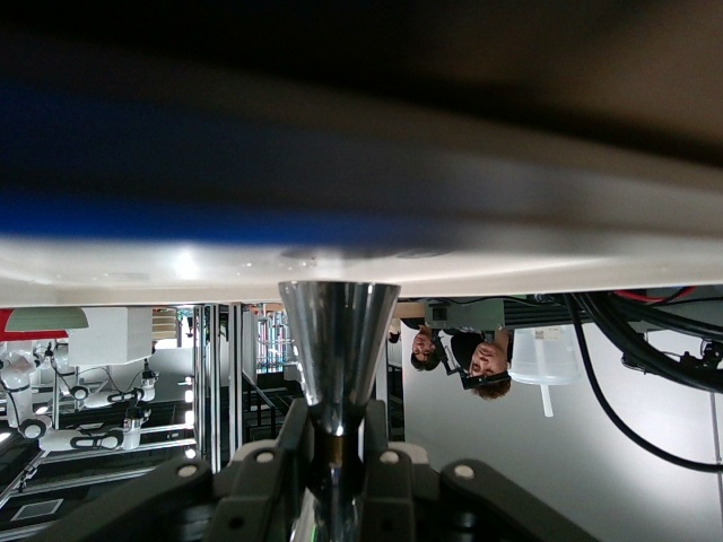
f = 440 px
[request] At what distance from the camera does the jigger at pixel (336, 340) appear in inches? Round it.
[reply] Around 5 inches
[request] Estimate the distance from the camera to the surface at (323, 424). I need it in inches. Round it.
[reply] Around 5 inches
[request] I want to know how far the surface at (328, 525) is from the jigger at pixel (336, 340). I need it in inches. Round it.
[reply] Around 2 inches
[request] What's the distance from my viewpoint to the surface at (367, 462) in inches? Round it.
[reply] Around 5 inches
[request] Please verify whether the lens is less than 10 inches from the surface at (510, 315).
[reply] No
[request] Range to the surface at (530, 355) in inches? Round it.
[reply] Around 29 inches
[request] Straight-line distance, the surface at (530, 355) to the surface at (510, 315) in inches? Round it.
[reply] Around 13 inches
